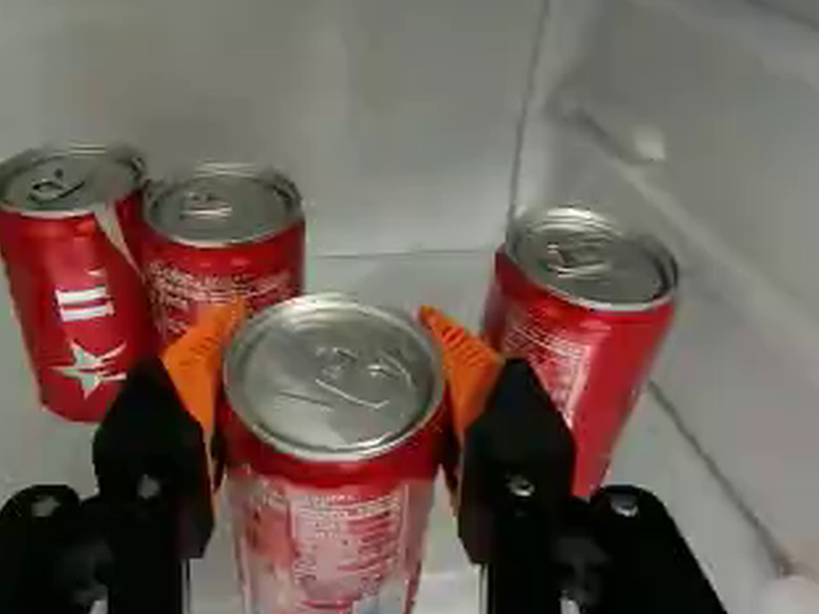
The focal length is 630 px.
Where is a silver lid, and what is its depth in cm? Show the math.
Position in the image: (330, 378)
Endpoints: (225, 378), (441, 378)
Size in pixels = 441 - 225 = 216 px
Real size ~ 5.2 cm
Depth = focal length * real size / size in pixels = 630 * 5.2 / 216 = 15.2 cm
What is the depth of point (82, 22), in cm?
32.3
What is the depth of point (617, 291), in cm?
18.7
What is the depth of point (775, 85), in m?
0.214
